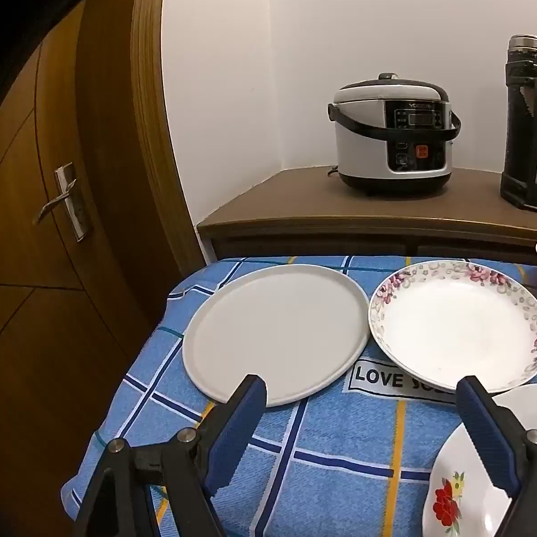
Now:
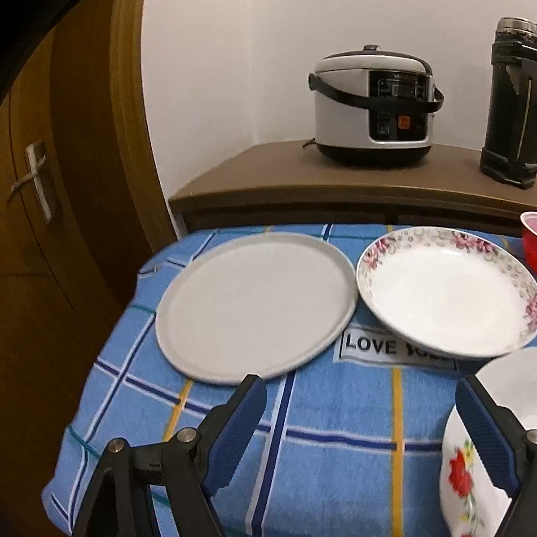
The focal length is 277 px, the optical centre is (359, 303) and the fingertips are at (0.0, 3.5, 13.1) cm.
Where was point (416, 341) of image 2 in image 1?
[421, 376]
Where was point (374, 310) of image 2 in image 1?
[383, 344]
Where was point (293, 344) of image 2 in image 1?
[308, 372]
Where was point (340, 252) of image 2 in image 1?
[357, 285]
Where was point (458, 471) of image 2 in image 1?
[444, 500]
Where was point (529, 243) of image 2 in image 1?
out of view
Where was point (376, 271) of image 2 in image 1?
[389, 305]
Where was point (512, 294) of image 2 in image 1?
[523, 327]
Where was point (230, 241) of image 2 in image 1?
[255, 271]
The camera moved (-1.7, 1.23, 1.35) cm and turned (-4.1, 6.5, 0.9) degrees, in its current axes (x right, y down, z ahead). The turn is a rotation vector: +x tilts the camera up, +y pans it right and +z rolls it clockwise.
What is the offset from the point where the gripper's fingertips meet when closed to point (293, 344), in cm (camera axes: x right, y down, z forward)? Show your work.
Same point in image 1: (308, 372)
Lens distortion: too large to triangulate
Estimated depth ≈ 20.6 cm
Right of the camera = (x - centre x) × depth / focal length = (293 - 359) × 20.6 / 277 = -4.9 cm
Down from the camera = (y - centre y) × depth / focal length = (344 - 303) × 20.6 / 277 = 3.0 cm
Offset = (right, down, depth) - fingertips = (-4.9, 3.0, 20.6) - (0.0, 3.5, 13.1) = (-4.9, -0.5, 7.5) cm
Between the fingers? no
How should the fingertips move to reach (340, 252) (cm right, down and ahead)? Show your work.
Same point in image 1: (357, 285)
Lens distortion: small
With the camera's turn undone = (357, 285) rotated by (4.1, -6.5, -0.9) degrees = (325, 265)
Shift in x = 325 - 340 = -15 px
Pixels from centre = 325 - 359 = -34 px
Depth = (focal length × move right - pixels from centre × move ahead) / shift = (277 × (-1.7) - (-34) × 1.35) / (-15) = (-470.9 - (-45.9)) / (-15) = -425 / (-15) = 28.3 cm
Right of the camera = (x - centre x) × depth / focal length = (340 - 359) × 28.3 / 277 = -1.9 cm
Down from the camera = (y - centre y) × depth / focal length = (252 - 303) × 28.3 / 277 = -5.2 cm
Offset = (right, down, depth) - fingertips = (-1.9, -5.2, 28.3) - (0.0, 3.5, 13.1) = (-1.9, -8.7, 15.2) cm
Between the fingers? no
